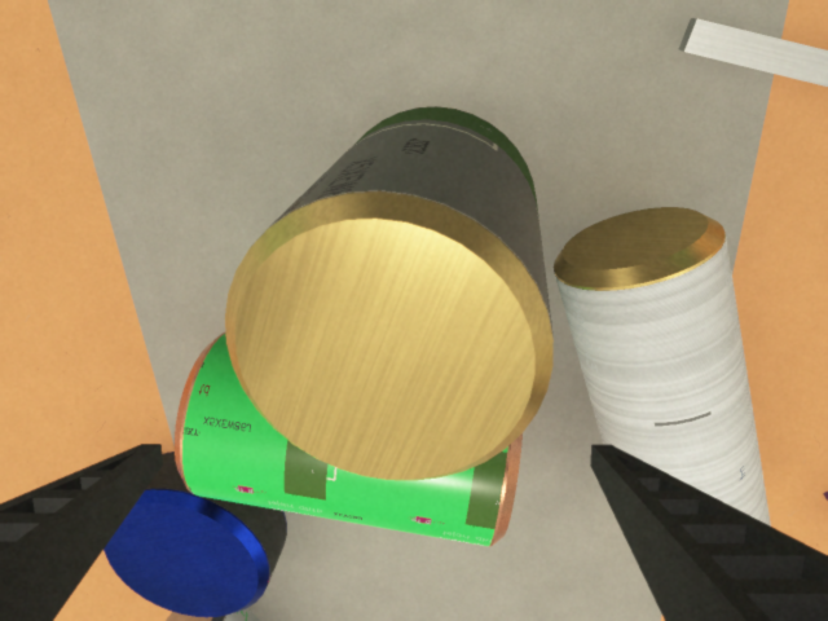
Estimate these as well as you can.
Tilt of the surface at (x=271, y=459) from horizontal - 16 degrees
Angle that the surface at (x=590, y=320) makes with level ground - 46 degrees
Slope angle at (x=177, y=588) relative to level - 0 degrees
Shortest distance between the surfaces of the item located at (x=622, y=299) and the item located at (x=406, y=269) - 0.7 centimetres
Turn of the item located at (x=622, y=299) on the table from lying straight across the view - 70 degrees
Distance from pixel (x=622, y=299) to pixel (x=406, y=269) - 8.6 centimetres
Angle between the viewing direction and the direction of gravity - 29 degrees
